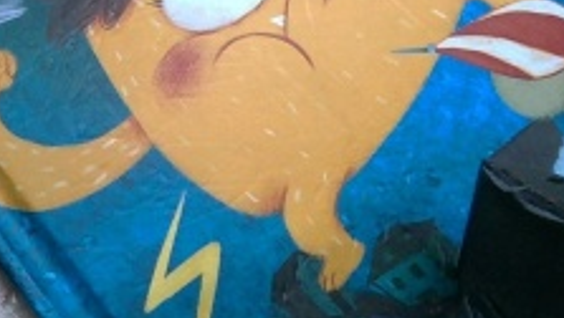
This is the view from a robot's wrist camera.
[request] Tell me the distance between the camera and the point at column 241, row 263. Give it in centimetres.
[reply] 9.4 cm
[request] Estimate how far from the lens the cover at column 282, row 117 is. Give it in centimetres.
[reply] 10.9 cm
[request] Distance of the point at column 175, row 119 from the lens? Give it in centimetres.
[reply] 10.1 cm
